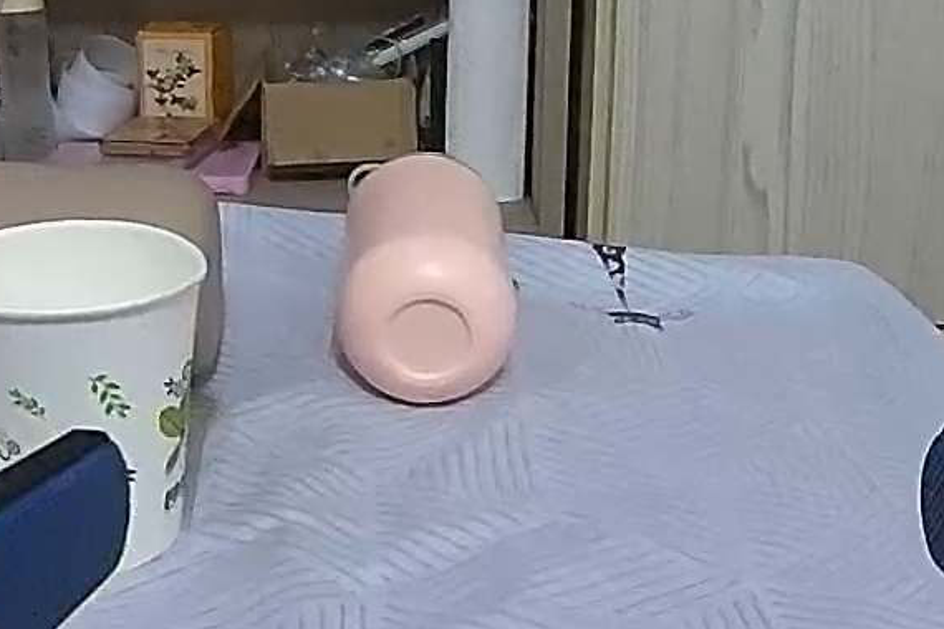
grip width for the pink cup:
54 millimeters.
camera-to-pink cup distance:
386 millimeters.
